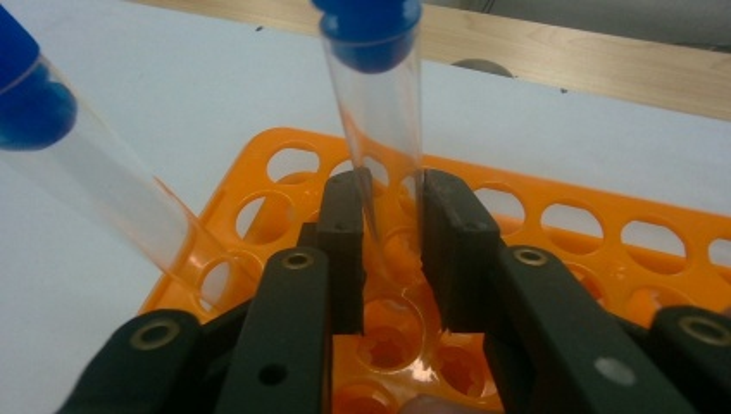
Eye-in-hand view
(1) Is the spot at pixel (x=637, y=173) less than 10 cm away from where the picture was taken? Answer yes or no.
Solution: No.
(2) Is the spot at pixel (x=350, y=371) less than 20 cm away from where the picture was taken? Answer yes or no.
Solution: Yes.
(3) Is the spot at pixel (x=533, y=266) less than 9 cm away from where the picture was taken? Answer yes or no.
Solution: Yes.
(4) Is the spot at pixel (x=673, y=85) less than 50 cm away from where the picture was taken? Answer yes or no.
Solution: Yes.
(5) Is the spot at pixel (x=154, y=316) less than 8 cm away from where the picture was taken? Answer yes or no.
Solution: Yes.
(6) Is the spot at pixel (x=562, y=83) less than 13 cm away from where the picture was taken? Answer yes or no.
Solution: No.
